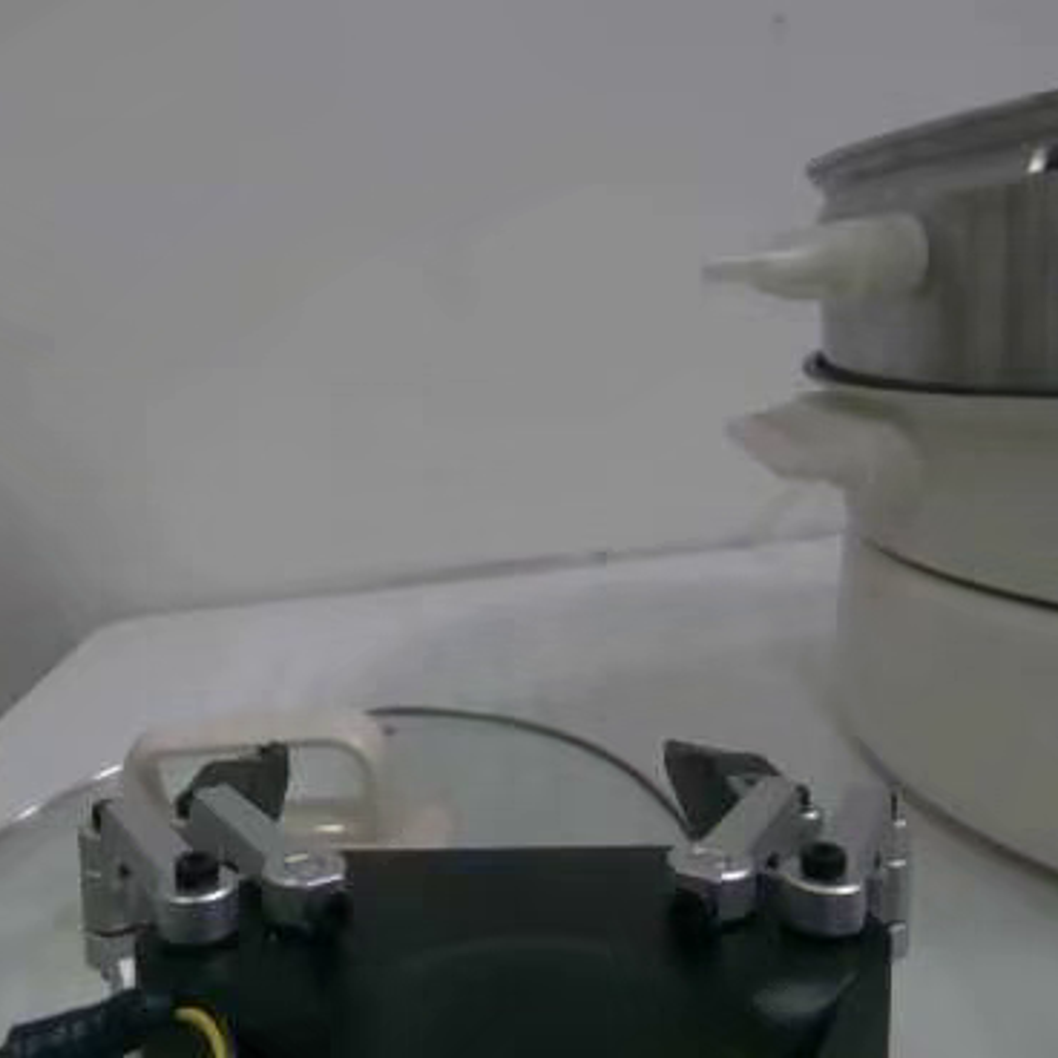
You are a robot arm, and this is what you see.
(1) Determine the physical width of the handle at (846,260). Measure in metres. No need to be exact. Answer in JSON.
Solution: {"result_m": 0.02}
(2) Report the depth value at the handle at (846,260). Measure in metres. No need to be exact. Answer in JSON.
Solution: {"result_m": 0.28}
